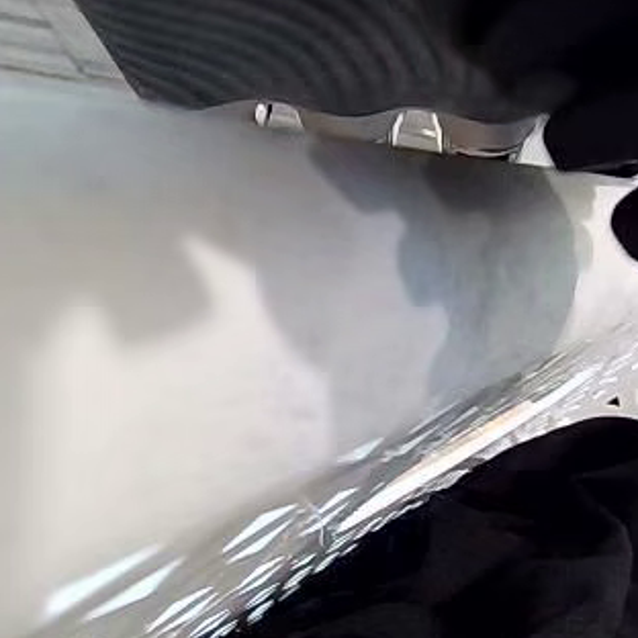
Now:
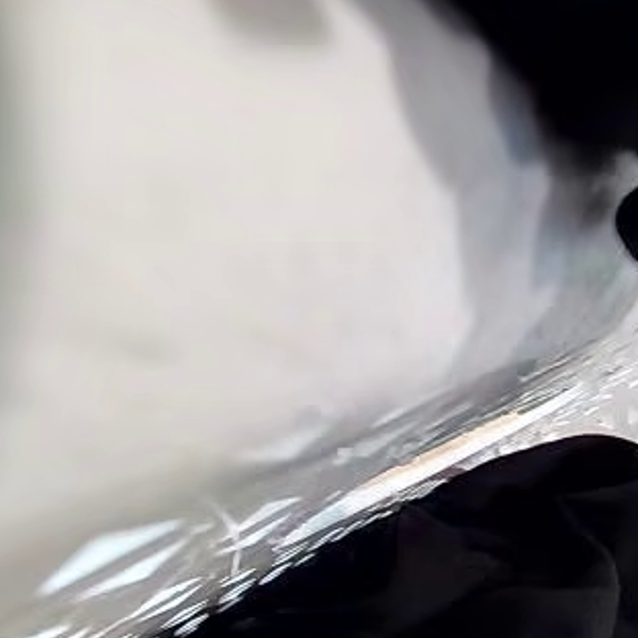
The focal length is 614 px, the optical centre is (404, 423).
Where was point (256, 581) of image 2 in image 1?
[312, 569]
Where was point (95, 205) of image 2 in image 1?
[234, 325]
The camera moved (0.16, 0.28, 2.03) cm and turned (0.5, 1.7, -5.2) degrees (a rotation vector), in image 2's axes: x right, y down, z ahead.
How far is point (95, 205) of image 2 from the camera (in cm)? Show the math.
Match in image 1: (234, 325)
Lens distortion: small
Without the rotation = (234, 325) rotated by (-0.5, -1.7, 5.2) degrees = (224, 314)
Shift in x = 224 − 95 = 129 px
Pixels from centre = 224 − 404 = -180 px
Depth = (focal length × move right − pixels from centre × move ahead) / shift = (614 × 0.16 − (-180) × 2.03) / 129 = (98.24 − (-365.4)) / 129 = 463.64 / 129 = 3.6 cm
